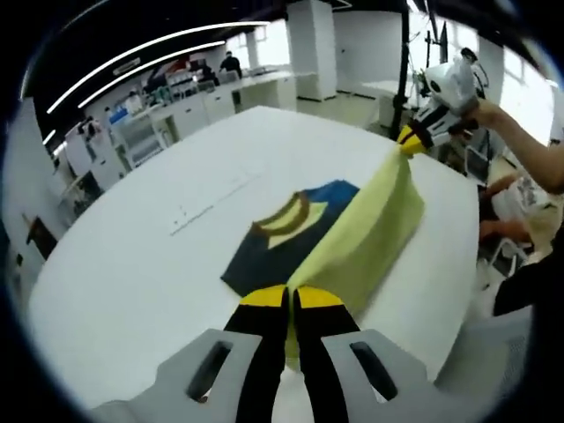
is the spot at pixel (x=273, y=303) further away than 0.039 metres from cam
Yep.
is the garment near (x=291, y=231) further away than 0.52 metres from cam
Nope.
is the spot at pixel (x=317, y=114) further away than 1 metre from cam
Yep.
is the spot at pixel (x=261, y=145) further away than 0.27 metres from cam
Yep.
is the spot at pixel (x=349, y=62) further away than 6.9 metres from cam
Nope.
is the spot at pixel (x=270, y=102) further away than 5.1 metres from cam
Nope.
